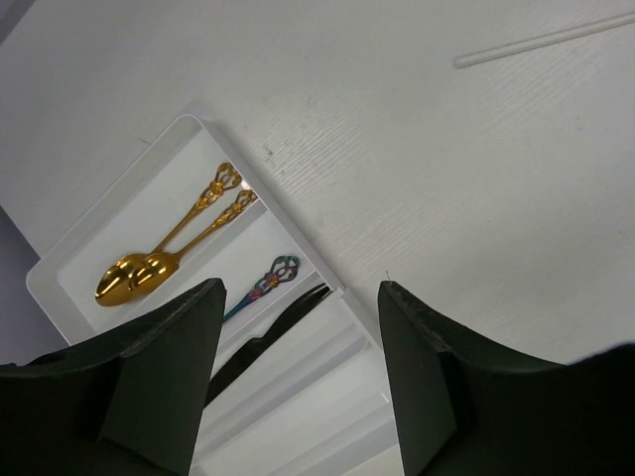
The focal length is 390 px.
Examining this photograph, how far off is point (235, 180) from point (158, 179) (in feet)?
0.278

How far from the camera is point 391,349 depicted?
123mm

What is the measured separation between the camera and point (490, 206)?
33.2 centimetres

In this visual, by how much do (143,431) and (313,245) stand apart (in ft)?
0.966

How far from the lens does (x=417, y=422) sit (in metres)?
0.095

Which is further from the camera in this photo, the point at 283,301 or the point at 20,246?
the point at 20,246

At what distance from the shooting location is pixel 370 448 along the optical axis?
366 millimetres

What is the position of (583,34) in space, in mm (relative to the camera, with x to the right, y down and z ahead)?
(212, -165, 301)

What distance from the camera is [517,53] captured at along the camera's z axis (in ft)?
1.025

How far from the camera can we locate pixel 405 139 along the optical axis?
1.115 ft

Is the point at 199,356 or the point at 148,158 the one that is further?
the point at 148,158

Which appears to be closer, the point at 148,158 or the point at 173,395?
the point at 173,395

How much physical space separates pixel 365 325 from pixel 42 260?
35.8 cm

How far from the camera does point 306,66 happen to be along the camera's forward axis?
0.349m

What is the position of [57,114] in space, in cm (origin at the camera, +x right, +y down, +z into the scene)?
(-27.5, -13.9, 41.1)

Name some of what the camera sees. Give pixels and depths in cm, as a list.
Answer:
- tray (65,266): 43.2 cm
- black knife (260,342): 38.6 cm

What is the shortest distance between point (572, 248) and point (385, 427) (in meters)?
0.236

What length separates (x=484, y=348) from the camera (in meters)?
0.081
